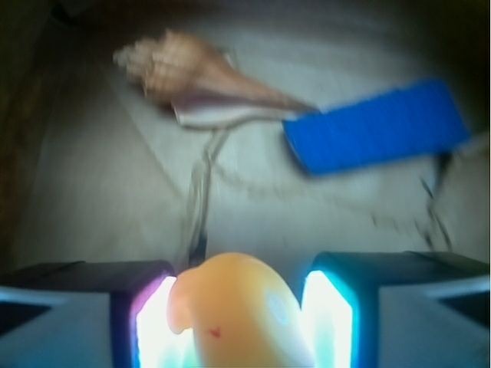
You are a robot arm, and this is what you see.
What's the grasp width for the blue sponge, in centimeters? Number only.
2.5
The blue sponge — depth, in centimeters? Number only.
9.3
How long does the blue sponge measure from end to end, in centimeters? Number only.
6.6
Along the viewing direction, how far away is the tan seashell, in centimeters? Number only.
9.8
